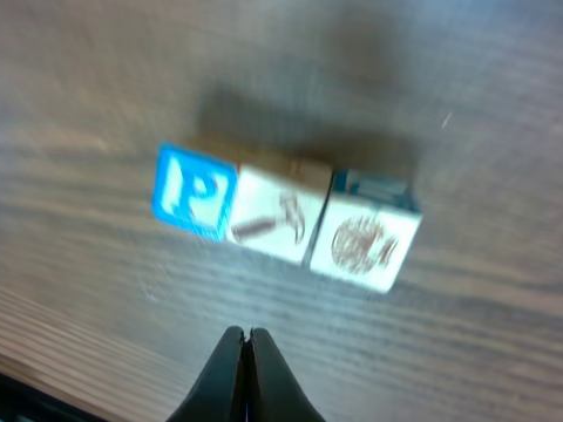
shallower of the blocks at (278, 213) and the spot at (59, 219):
blocks at (278, 213)
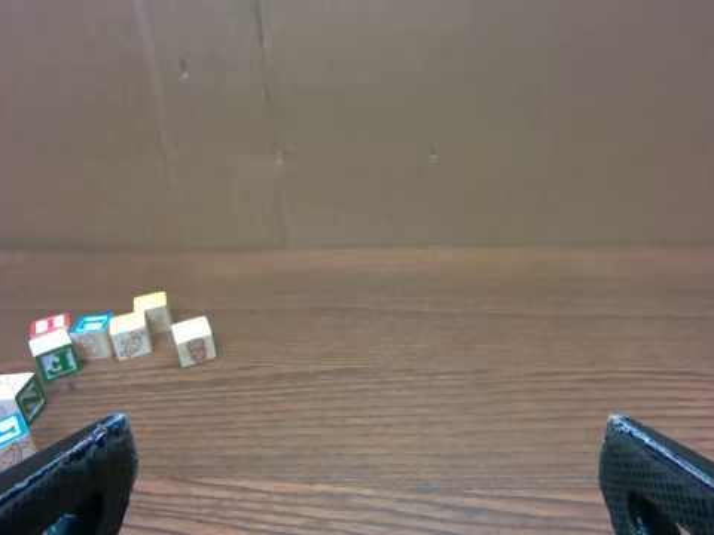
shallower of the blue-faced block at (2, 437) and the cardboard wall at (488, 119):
blue-faced block
